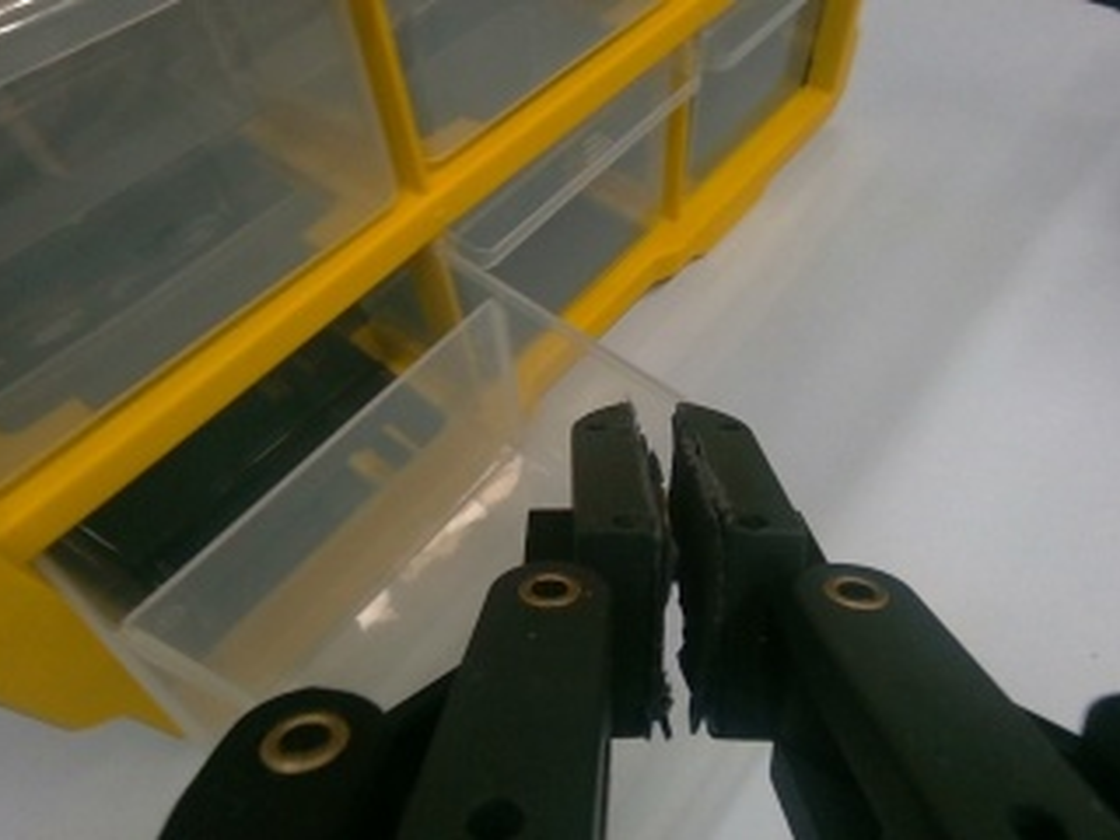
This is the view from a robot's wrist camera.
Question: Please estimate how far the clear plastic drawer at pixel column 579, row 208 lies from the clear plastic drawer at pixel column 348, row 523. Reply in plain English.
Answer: approx 13.4cm

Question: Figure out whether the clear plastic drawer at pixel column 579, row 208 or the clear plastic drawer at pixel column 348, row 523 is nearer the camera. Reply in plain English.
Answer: The clear plastic drawer at pixel column 348, row 523, it seems.

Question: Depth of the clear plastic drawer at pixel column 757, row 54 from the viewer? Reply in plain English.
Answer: 31.4cm.

